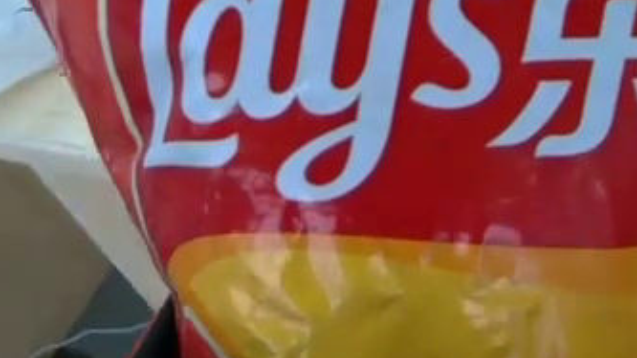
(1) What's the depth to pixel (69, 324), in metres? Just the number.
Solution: 1.417
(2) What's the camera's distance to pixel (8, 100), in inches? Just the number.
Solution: 14.4
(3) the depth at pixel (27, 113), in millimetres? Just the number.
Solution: 356
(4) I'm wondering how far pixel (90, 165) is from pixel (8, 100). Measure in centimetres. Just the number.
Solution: 8.0
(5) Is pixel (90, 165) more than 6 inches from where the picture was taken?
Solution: Yes.
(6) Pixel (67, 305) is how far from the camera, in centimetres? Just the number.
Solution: 140.9
